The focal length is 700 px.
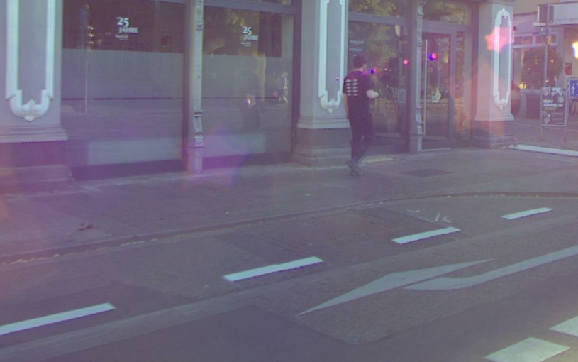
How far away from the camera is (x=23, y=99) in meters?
8.29

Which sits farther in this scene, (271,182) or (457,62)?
(457,62)

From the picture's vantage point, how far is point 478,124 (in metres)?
14.8

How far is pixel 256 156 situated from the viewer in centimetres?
1108

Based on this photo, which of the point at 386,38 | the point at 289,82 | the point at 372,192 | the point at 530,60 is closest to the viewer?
the point at 372,192

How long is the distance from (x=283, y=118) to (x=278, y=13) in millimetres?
1702

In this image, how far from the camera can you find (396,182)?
995cm

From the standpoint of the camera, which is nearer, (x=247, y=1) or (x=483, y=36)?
(x=247, y=1)

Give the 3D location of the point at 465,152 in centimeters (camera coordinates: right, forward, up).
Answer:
(334, 1332, 51)

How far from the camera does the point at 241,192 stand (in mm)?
8716

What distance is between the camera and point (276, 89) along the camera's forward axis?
11250mm

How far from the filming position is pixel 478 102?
14753 mm

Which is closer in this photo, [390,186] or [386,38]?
[390,186]

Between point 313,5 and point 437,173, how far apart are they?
3242 mm

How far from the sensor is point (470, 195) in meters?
9.29

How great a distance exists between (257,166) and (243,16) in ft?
11.4

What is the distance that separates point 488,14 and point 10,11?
32.4 feet

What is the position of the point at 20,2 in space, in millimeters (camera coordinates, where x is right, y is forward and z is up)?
(-3142, 8091, 2002)

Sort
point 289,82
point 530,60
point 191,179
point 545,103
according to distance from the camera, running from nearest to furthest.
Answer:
point 191,179 → point 289,82 → point 545,103 → point 530,60

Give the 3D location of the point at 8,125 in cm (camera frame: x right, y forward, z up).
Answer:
(-327, 829, 62)

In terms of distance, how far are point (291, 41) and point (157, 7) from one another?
5.11 metres

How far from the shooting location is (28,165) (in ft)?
27.5

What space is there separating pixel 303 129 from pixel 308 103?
1.36ft
